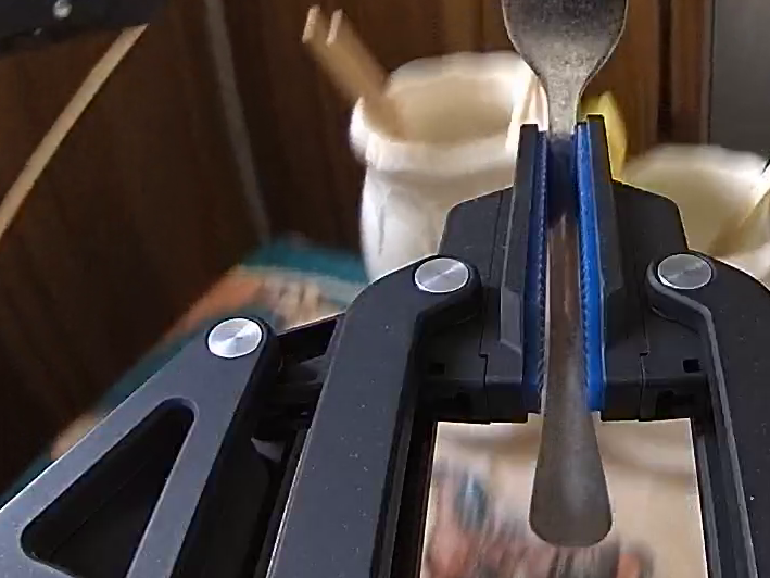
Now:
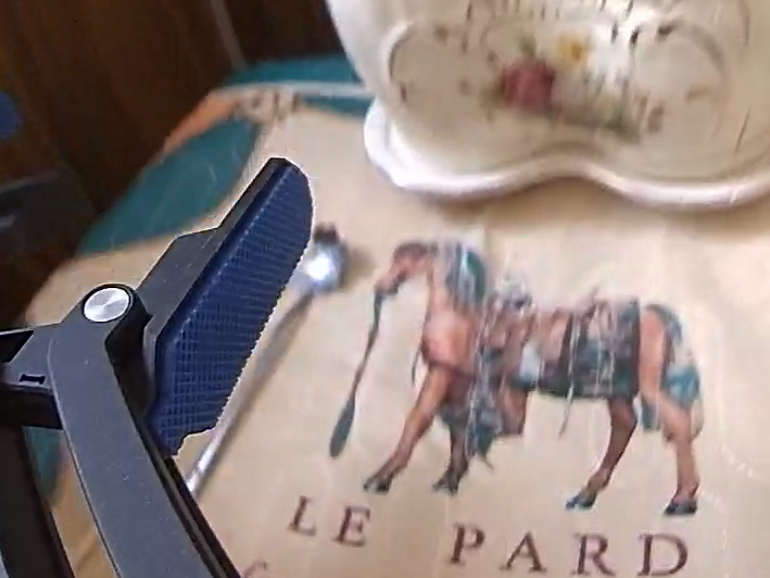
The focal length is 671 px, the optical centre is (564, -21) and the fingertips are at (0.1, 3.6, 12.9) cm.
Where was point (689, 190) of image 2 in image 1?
[677, 456]
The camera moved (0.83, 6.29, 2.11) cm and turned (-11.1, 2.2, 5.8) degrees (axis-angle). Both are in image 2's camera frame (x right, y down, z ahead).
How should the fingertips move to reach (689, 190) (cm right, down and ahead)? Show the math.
Match in image 1: (677, 456)
Lens distortion: too large to triangulate
Estimated depth: about 21.9 cm
Right of the camera: about 4.3 cm
Down from the camera: about 7.2 cm
From the fingertips = (right, down, depth) - fingertips = (4.3, 7.2, 21.9) - (0.1, 3.6, 12.9) = (4.2, 3.6, 9.0) cm
If I closed now, would that point be between the fingertips? no
